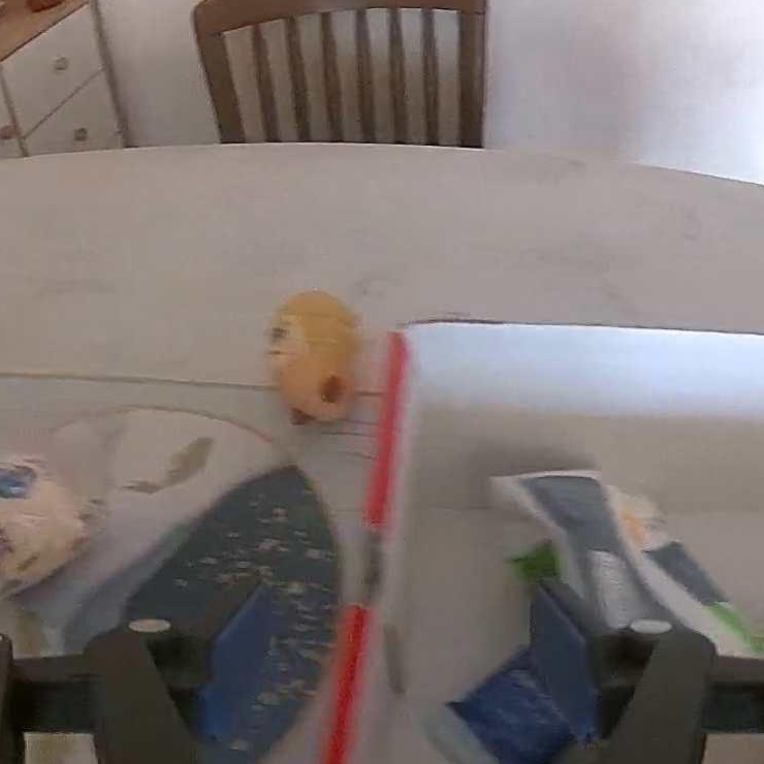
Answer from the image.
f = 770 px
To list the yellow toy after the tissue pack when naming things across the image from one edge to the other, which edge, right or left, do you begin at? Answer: Right.
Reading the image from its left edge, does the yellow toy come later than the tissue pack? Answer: No.
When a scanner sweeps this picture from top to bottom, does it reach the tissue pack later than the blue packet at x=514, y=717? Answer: No.
